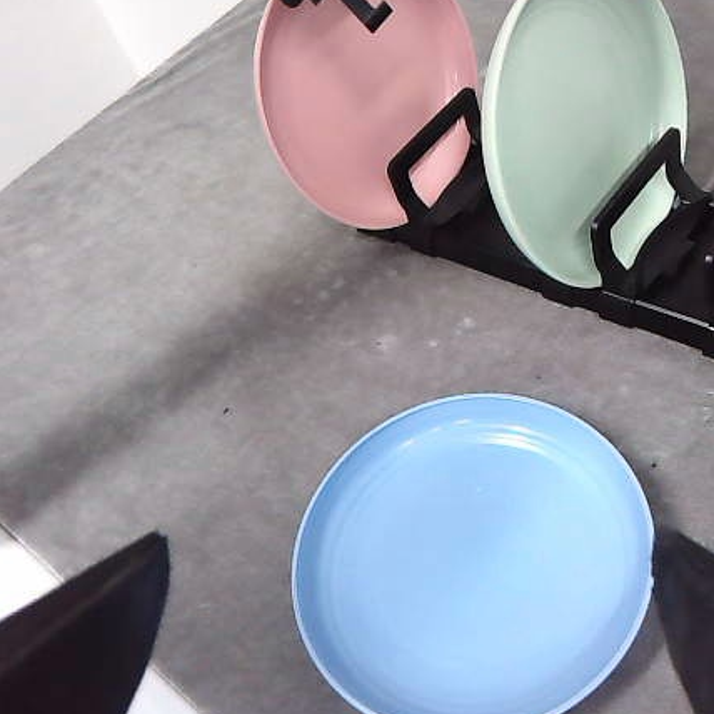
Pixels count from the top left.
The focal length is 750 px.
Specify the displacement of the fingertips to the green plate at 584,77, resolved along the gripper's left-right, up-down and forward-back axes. You'd move 0.111 m right, 0.075 m up and 0.414 m forward.
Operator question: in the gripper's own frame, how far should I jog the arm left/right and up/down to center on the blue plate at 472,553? The in-plane displacement from the gripper axis to the blue plate at 472,553 amounts to 0.035 m right and 0.176 m down.
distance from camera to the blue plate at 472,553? The camera is 0.426 m from the blue plate at 472,553.
